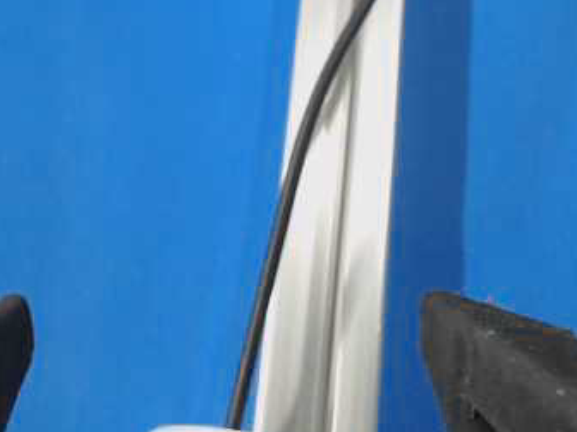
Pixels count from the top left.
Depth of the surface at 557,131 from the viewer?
33.3 centimetres or so.

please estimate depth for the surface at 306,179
30.3 centimetres.

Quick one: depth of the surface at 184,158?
Depth: 33.0 centimetres.

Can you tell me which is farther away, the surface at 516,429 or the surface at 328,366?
The surface at 328,366 is the more distant one.

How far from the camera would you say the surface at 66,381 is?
It's about 29.9 centimetres away.

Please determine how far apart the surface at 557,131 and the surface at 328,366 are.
They're about 10.8 centimetres apart.

